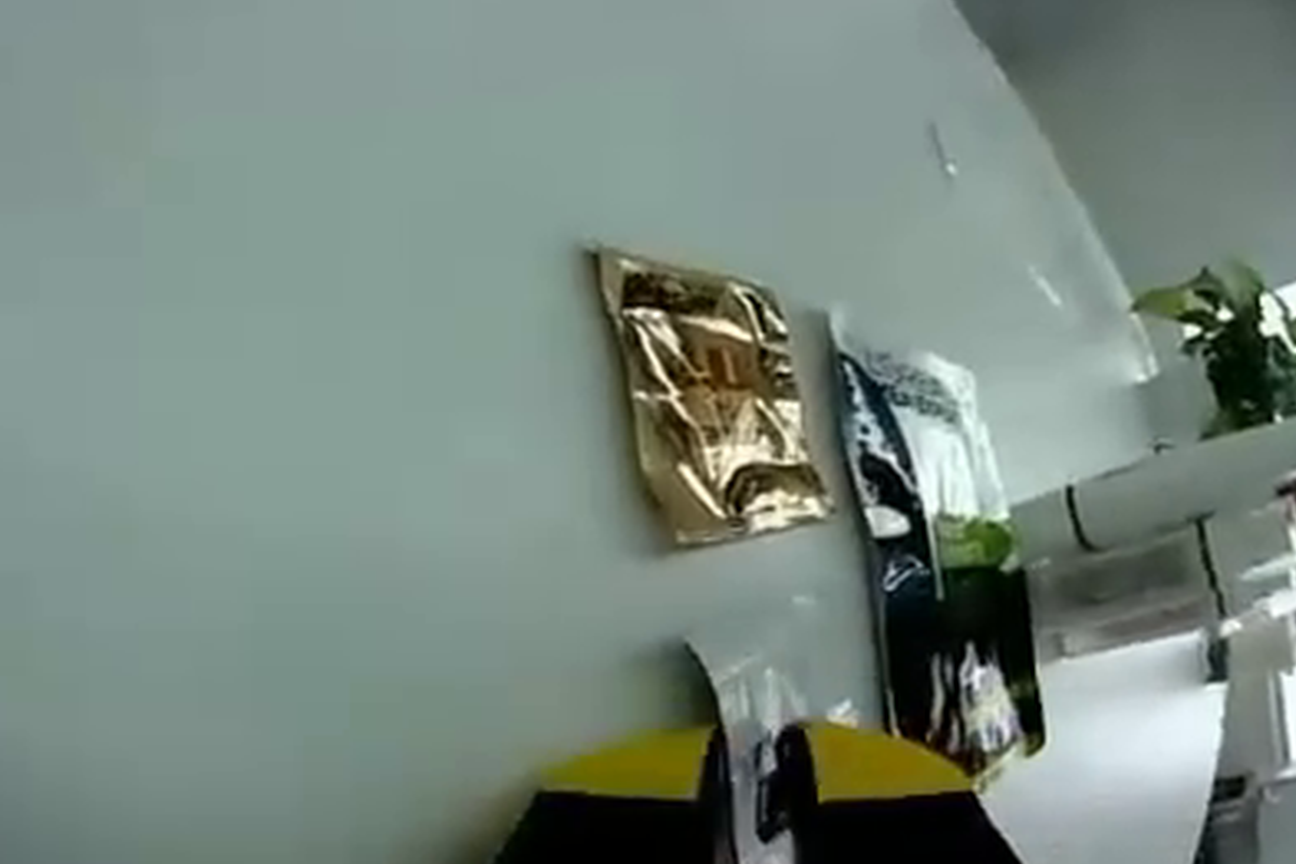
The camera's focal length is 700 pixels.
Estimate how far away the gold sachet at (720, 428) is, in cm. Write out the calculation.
True size ~ 6.0 cm
Edges: (677, 268), (750, 535)
Size in pixels = sqrt((750 - 677)**2 + (535 - 268)**2) = 277 px
Depth = focal length * true size / size in pixels = 700 * 6.0 / 277 = 15.2 cm
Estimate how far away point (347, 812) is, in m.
0.07
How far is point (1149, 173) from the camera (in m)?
2.29
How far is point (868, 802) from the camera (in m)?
0.08
